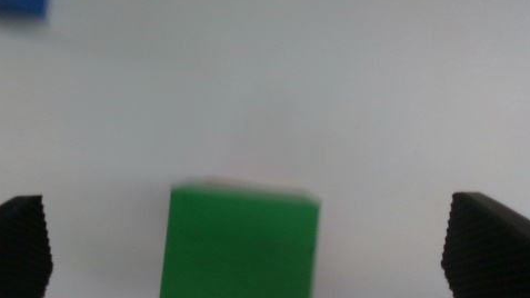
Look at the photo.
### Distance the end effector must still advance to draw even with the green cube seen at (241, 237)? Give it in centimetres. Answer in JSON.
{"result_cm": 3.7}

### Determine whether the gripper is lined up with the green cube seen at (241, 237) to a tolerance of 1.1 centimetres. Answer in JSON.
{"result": false}

